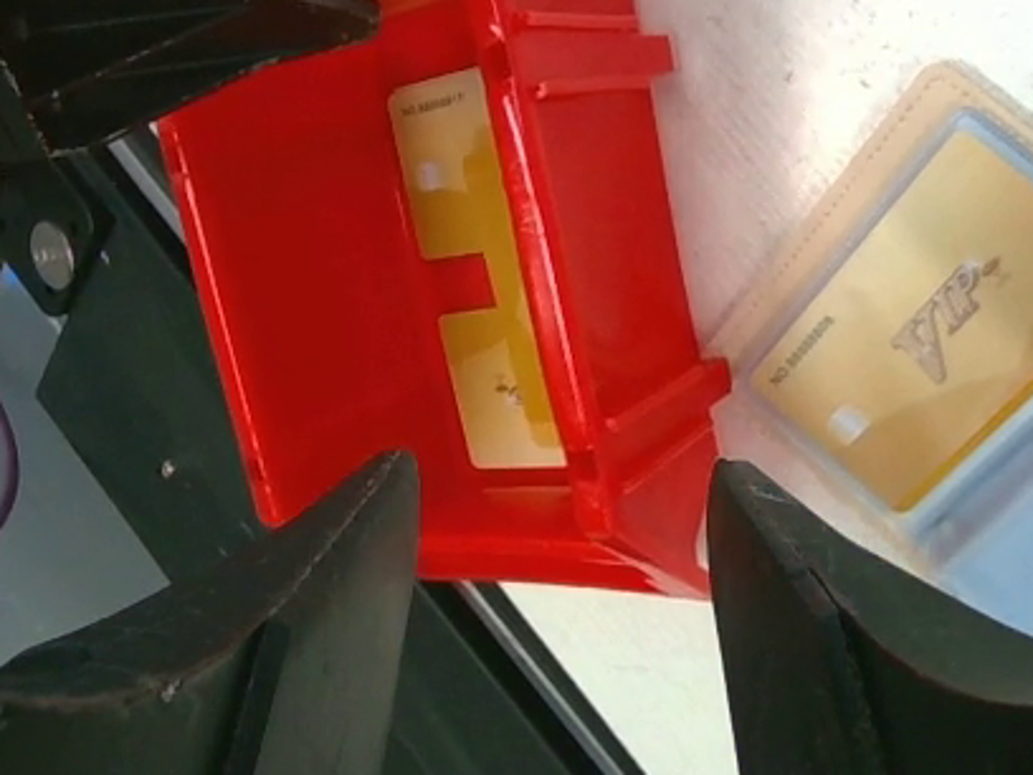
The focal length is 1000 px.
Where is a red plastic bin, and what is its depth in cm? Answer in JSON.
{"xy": [429, 259], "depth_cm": 29.3}
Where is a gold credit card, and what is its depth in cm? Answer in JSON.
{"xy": [981, 284], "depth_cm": 24.0}
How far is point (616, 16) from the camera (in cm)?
24.9
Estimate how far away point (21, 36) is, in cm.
18.5
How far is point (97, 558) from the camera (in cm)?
49.3
